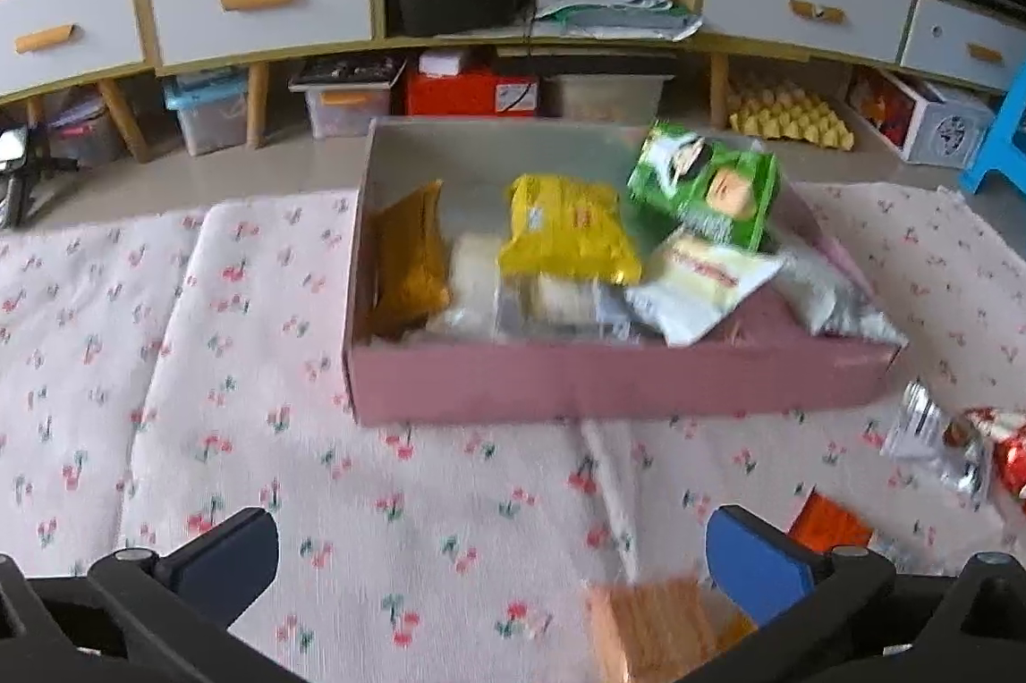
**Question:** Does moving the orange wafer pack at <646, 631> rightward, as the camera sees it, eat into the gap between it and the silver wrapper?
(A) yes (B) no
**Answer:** (A)

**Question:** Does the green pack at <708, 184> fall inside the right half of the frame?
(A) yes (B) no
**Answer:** (A)

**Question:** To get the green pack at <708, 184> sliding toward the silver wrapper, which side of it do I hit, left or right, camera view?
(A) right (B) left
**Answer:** (B)

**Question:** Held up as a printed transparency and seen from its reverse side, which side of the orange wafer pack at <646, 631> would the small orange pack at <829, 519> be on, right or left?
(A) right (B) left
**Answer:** (B)

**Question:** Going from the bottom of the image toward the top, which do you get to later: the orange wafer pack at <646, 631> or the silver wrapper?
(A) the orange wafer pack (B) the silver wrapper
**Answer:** (B)

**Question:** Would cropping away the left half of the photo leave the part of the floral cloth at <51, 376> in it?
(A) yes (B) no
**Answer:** (B)

